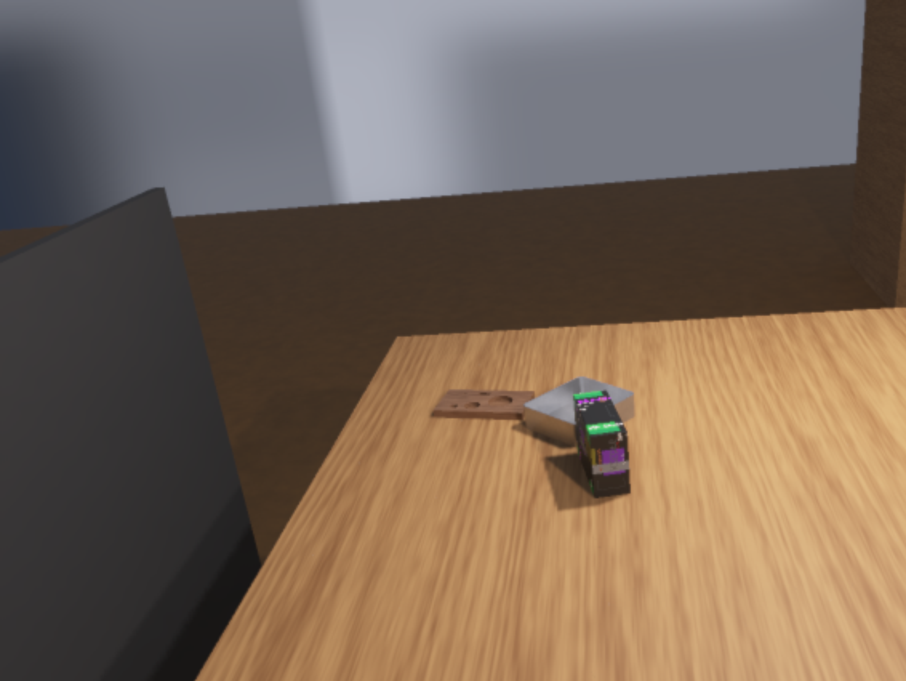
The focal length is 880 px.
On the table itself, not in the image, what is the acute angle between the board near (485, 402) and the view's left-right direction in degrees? ~19 deg
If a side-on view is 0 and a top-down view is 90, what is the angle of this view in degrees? ~21 deg
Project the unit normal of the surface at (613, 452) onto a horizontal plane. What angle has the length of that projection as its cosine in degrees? ~0 deg
